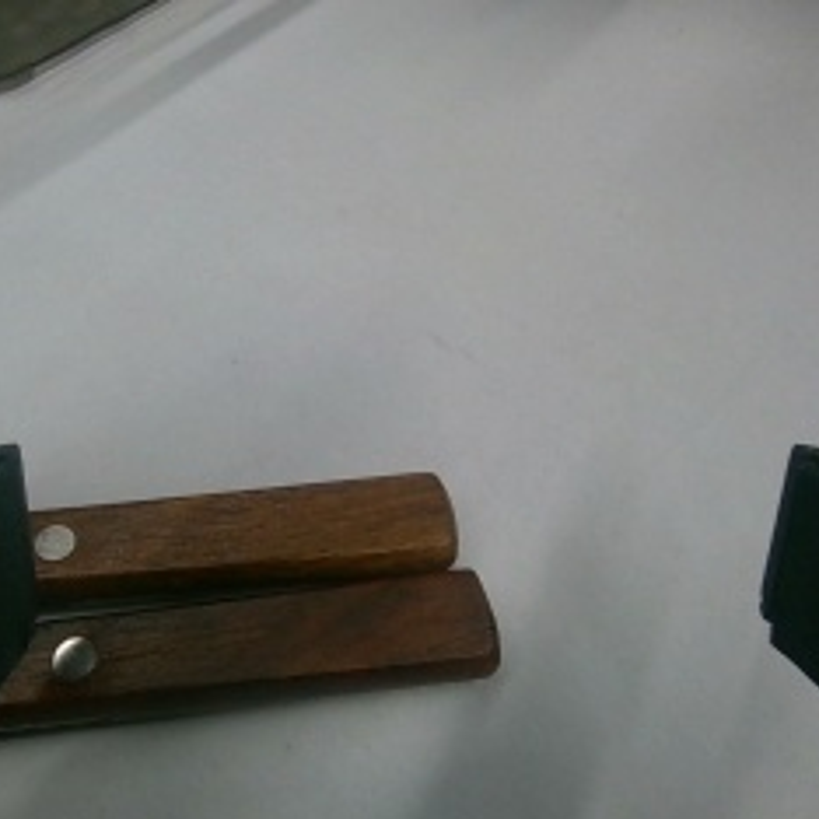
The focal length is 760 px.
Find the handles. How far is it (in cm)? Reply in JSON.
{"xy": [264, 586], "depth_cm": 11.7}
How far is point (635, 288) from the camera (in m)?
0.172
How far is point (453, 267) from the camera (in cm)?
17.1
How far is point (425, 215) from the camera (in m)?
0.180
